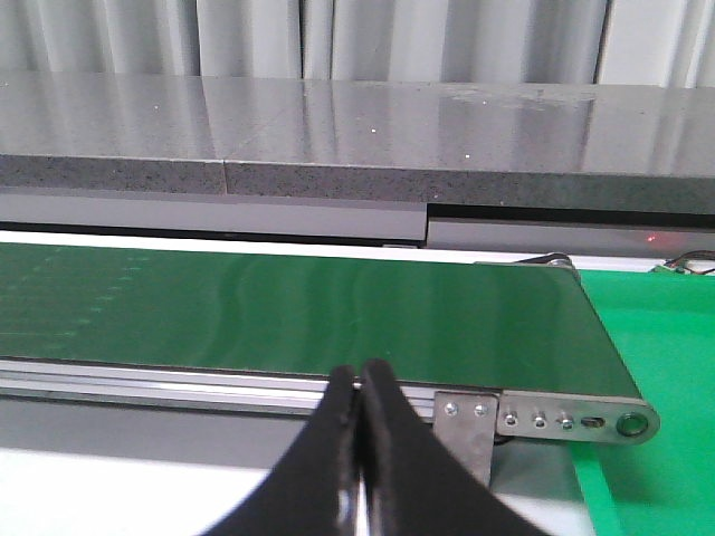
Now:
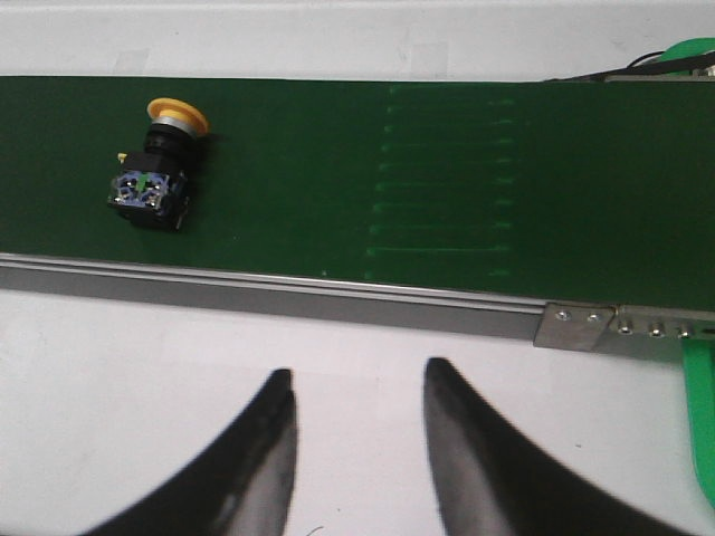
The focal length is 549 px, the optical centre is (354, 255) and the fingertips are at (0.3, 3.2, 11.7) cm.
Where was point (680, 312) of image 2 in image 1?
[556, 394]
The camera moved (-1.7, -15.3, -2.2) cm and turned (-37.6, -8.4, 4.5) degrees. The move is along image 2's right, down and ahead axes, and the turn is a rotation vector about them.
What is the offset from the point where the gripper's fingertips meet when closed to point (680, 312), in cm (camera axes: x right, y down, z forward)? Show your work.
Match in image 1: (556, 394)
Lens distortion: small
Without the rotation = (556, 394) rotated by (37.6, 8.4, -4.5) degrees = (670, -10)
Shift in y = -10 - 312 = -322 px
Pixels from centre = -10 - 255 = -265 px
Depth = (focal length * move down - pixels from centre * move ahead) / shift = (549 * (-15.3) - (-265) * (-2.2)) / (-322) = (-8399.7 - 583) / (-322) = -8982.7 / (-322) = 27.9 cm
Right of the camera ≈ 16.4 cm
Down from the camera ≈ 2.9 cm
From the fingertips = (right, down, depth) - fingertips = (16.4, 2.9, 27.9) - (0.3, 3.2, 11.7) = (16.1, -0.3, 16.2) cm
Between the fingers? no
